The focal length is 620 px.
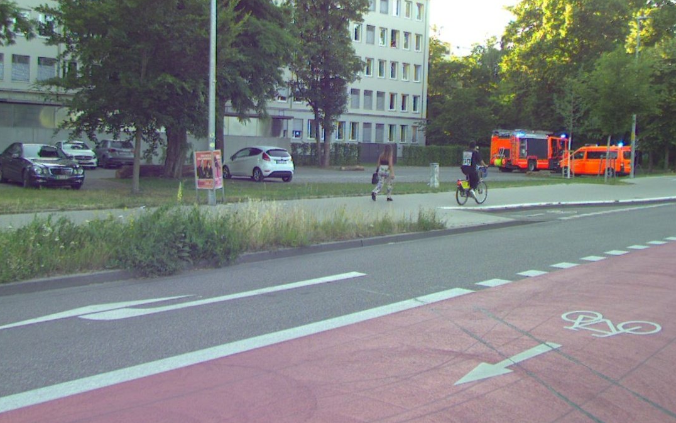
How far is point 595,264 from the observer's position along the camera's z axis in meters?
9.33

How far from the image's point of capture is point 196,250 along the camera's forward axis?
846 centimetres

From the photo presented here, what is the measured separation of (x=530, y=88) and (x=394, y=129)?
14.6 metres

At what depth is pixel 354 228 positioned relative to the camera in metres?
11.3

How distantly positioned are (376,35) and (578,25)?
1835cm

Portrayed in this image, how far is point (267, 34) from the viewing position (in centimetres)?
2211

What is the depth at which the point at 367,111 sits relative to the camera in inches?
2504

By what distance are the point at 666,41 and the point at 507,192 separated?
34.0 metres

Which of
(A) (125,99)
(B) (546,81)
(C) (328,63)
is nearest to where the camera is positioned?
(A) (125,99)

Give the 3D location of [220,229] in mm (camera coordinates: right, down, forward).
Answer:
(-1712, 259, 8911)

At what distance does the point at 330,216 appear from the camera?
11460 millimetres

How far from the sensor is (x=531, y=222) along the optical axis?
49.4 ft

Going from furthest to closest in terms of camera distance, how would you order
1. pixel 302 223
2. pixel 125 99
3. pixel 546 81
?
pixel 546 81
pixel 125 99
pixel 302 223

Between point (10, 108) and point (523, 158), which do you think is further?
point (523, 158)

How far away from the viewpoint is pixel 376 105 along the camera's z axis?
64.4 metres

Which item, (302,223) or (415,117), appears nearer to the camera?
(302,223)

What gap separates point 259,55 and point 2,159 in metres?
9.69

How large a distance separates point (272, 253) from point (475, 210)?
312 inches

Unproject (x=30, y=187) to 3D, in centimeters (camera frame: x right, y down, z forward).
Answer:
(-871, -62, 1675)

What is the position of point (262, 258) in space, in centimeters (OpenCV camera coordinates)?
(-112, 66, 919)

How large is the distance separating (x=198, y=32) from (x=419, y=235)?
8640mm

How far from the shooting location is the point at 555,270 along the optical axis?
8.73m

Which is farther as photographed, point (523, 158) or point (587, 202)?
point (523, 158)
